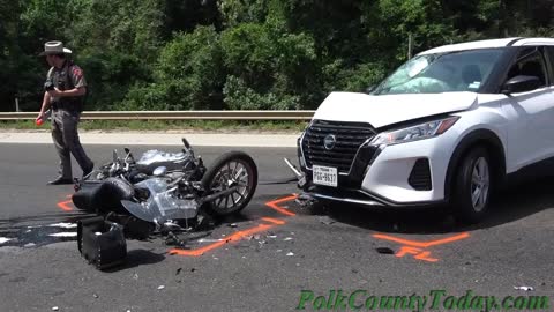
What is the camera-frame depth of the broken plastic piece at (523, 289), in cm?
466.8
